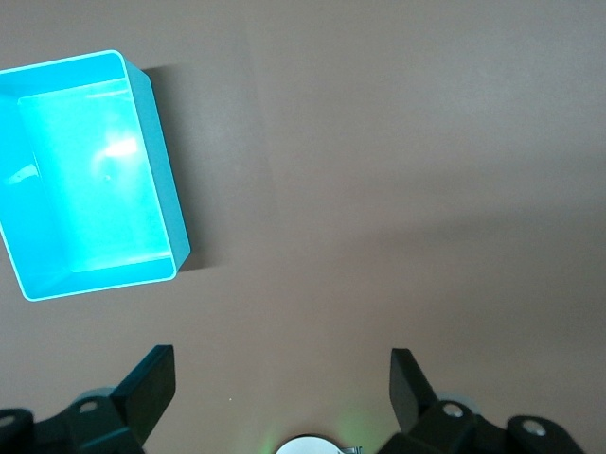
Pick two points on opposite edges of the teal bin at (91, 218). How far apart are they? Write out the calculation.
Actual span ~ 33.0 cm
Edge pixels: (60, 60), (104, 288)
Apparent span = sqrt((104 - 60)**2 + (288 - 60)**2) = 232 px
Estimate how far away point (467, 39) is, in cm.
55.3
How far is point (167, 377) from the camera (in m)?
0.144
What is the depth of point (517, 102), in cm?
57.3
